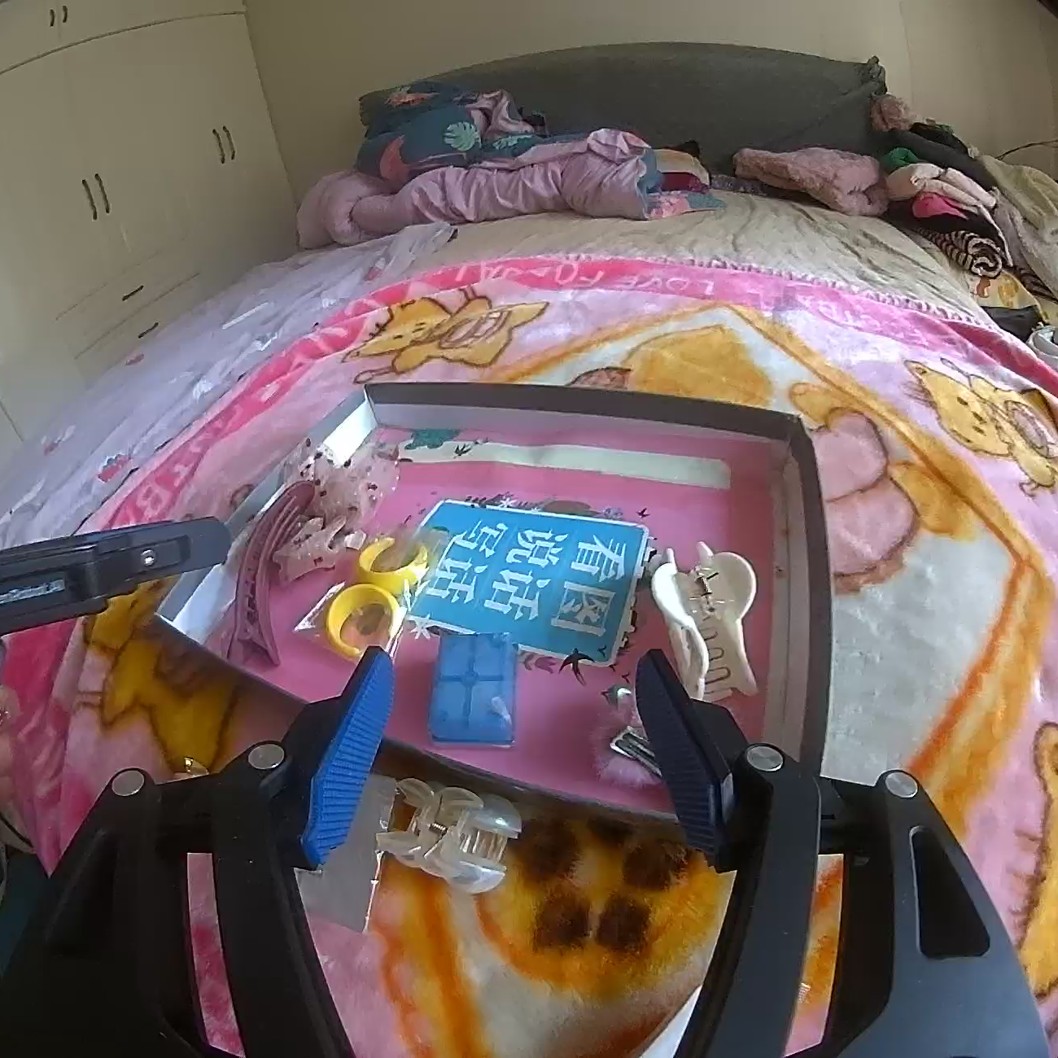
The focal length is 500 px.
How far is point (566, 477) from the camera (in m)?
0.295
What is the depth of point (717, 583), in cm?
18.0
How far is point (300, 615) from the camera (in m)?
0.247
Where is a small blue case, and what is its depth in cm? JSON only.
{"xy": [476, 688], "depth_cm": 17.9}
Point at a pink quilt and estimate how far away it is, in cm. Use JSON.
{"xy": [503, 179], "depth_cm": 105.5}
